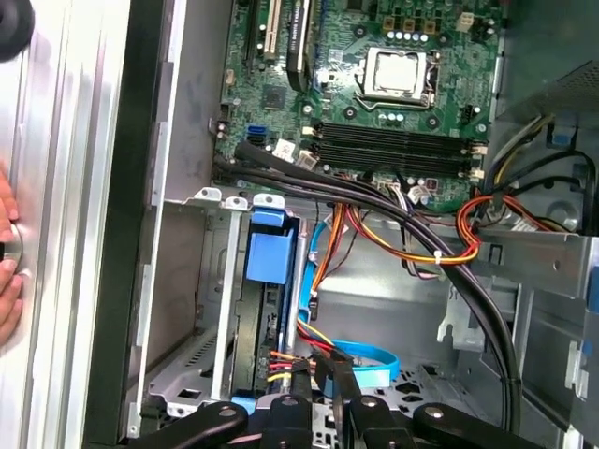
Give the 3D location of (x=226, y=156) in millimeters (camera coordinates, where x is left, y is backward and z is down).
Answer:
(69, -345, -67)

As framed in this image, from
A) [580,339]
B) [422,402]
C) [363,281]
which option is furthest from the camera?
[363,281]

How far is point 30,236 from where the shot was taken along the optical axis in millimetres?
379

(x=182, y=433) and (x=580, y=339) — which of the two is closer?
(x=182, y=433)

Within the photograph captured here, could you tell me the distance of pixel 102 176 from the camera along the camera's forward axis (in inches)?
14.69

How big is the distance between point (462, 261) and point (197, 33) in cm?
25.9

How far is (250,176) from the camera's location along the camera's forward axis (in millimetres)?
286

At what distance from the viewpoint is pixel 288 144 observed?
0.275m

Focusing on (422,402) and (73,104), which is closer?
(422,402)

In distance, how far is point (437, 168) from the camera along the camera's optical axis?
33.1 cm

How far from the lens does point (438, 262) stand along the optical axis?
0.832 feet

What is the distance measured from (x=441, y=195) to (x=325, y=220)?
119 mm

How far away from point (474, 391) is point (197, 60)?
0.347 m

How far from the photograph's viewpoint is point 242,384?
210 millimetres

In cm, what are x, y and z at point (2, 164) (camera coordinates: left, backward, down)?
(30.6, -37.7, -6.7)

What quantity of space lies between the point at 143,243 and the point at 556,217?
35.4cm

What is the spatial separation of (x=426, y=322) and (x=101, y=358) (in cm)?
27.9

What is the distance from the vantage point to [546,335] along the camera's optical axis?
21.8 cm

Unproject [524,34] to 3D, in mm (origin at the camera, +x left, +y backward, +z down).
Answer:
(-187, -305, -163)

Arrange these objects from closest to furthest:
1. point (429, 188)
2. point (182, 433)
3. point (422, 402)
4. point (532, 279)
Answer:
point (182, 433), point (532, 279), point (422, 402), point (429, 188)

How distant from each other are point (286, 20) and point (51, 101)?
0.252 meters

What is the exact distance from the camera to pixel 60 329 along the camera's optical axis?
0.378m

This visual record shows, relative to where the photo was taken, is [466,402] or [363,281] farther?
[363,281]
